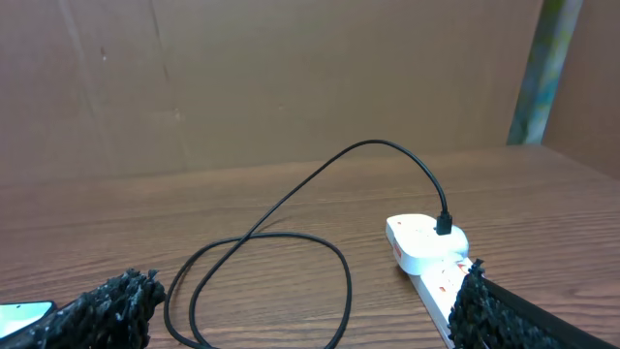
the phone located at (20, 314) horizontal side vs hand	left
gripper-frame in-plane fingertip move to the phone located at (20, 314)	left: 28.7 cm, then down: 18.7 cm
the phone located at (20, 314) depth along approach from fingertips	15.1 cm
